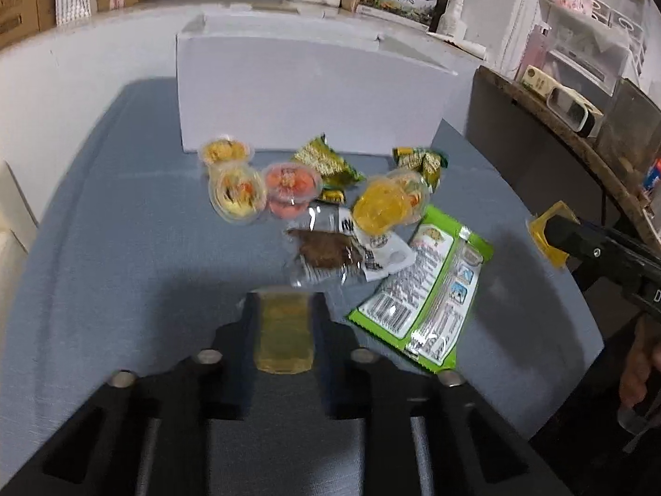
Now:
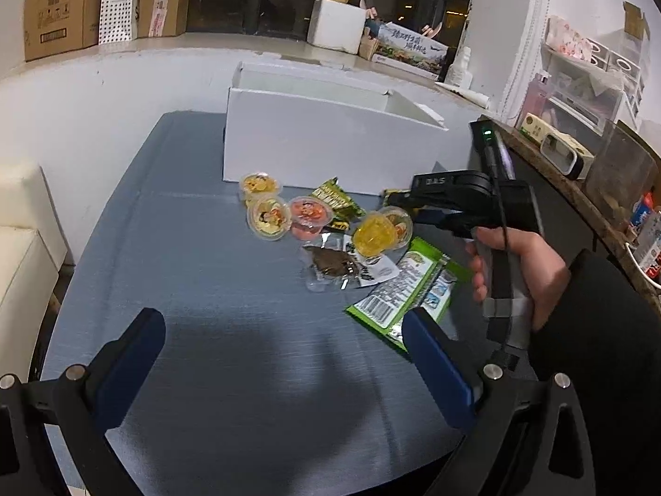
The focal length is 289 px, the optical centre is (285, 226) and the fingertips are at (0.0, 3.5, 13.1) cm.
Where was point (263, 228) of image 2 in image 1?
[231, 209]
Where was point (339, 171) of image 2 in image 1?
[326, 127]
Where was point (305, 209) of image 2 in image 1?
[285, 179]
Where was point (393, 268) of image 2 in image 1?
[406, 252]
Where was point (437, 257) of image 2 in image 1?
[457, 231]
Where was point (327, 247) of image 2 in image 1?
[317, 229]
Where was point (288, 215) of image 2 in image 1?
[262, 189]
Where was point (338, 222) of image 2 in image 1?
[329, 192]
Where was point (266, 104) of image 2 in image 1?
[227, 48]
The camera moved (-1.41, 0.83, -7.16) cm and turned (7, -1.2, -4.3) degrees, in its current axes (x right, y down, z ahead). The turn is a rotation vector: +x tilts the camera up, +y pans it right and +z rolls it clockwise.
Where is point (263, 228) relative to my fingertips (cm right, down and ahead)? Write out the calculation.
Same point in image 1: (231, 209)
Lens distortion: small
With the camera's turn undone = (231, 209) rotated by (-7, 1.2, 4.3) degrees = (237, 241)
Shift in x = 237 - 263 = -26 px
Pixels from centre = 237 - 285 = -48 px
Depth = (focal length * move right - pixels from centre * move ahead) / shift = (289 * (-1.41) - (-48) * (-7.16)) / (-26) = (-407.49 - 343.68) / (-26) = -751.17 / (-26) = 28.9 cm
Right of the camera = (x - centre x) * depth / focal length = (263 - 285) * 28.9 / 289 = -2.2 cm
Down from the camera = (y - centre y) * depth / focal length = (228 - 226) * 28.9 / 289 = 0.2 cm
From the fingertips = (right, down, depth) - fingertips = (-2.2, 0.2, 28.9) - (0.0, 3.5, 13.1) = (-2.2, -3.3, 15.8) cm
Would the fingertips close on that exact spot? no
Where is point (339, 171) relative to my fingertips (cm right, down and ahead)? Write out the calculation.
Same point in image 1: (326, 127)
Lens distortion: small
With the camera's turn undone = (326, 127) rotated by (-7, 1.2, 4.3) degrees = (337, 168)
Shift in y = 168 - 171 = -3 px, too small to triangulate
Depth: about 35.6 cm
Right of the camera: about 6.8 cm
Down from the camera: about -7.0 cm
From the fingertips = (right, down, depth) - fingertips = (6.8, -7.0, 35.6) - (0.0, 3.5, 13.1) = (6.8, -10.5, 22.5) cm
Would the fingertips close on that exact spot? no
